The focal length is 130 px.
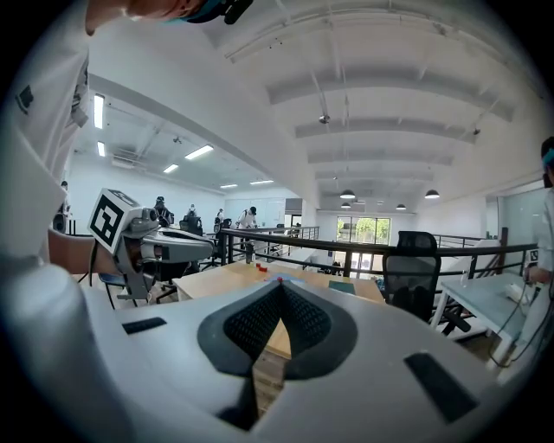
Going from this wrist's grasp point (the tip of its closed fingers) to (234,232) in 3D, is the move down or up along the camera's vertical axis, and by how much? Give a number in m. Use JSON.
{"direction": "down", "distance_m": 0.143}

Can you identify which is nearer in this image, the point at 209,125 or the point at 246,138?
the point at 209,125

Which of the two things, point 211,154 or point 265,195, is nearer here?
point 211,154

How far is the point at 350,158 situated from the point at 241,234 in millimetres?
4637

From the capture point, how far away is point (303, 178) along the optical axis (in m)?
4.67

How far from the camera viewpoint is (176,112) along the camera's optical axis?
3.203 feet

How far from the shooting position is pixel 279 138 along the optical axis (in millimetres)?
2872

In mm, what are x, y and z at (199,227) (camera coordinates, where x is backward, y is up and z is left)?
(-1602, -145, 1076)

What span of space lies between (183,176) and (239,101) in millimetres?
5014

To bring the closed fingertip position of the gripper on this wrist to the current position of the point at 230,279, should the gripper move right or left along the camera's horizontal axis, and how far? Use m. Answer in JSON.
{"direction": "left", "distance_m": 0.331}

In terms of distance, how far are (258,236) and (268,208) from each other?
450.5 cm

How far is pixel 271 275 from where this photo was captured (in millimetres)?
961

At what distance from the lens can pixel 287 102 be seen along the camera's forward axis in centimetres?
235.0

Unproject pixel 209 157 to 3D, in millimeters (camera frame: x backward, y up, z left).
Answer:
(-4186, 2202, 2558)

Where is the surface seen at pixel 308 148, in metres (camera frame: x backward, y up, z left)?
(-4.325, 2.484, -1.059)

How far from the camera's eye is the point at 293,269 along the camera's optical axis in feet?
3.66

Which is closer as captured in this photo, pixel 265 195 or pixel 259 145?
pixel 259 145

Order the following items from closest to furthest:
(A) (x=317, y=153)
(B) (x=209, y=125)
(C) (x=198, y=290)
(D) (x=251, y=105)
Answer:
(C) (x=198, y=290) → (B) (x=209, y=125) → (D) (x=251, y=105) → (A) (x=317, y=153)

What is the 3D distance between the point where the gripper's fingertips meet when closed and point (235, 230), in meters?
1.66

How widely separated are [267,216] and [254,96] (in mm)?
4579

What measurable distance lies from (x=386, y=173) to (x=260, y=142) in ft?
17.40

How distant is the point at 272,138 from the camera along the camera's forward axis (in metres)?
2.64

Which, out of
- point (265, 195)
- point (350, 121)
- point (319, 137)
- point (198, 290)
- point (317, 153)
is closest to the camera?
point (198, 290)

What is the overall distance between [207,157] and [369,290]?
5.44 m

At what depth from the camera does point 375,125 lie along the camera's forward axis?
2.50 m

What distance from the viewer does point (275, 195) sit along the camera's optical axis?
5.94m

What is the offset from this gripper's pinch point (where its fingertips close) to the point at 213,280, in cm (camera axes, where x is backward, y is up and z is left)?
(-66.4, -37.3, 43.4)
